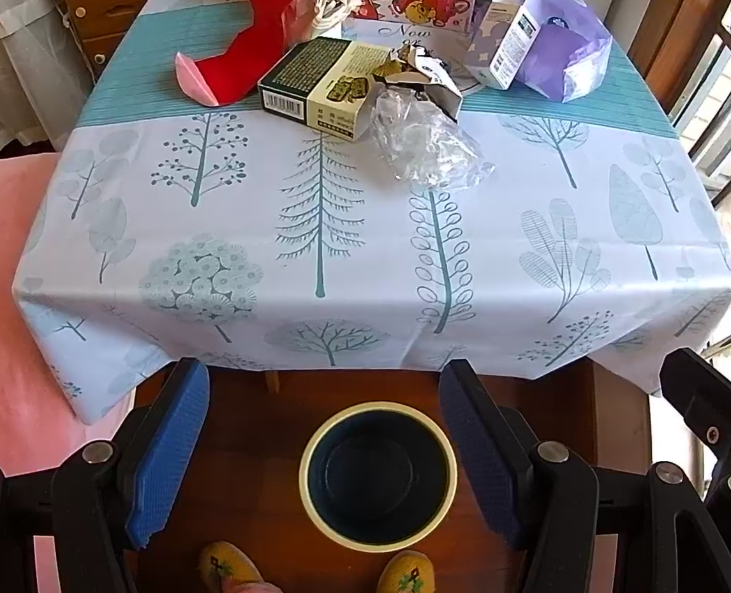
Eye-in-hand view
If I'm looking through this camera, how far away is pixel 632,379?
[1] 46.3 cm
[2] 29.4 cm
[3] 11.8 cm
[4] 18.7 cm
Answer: 1
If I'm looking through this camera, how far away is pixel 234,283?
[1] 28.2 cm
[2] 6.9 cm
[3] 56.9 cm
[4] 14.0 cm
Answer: 1
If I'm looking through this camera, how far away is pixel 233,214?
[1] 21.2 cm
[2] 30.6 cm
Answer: 2
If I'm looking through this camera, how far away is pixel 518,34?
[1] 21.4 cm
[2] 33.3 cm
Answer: 2
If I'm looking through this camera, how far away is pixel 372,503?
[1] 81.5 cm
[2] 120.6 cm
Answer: 1
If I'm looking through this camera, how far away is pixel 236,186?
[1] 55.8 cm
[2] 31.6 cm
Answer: 2
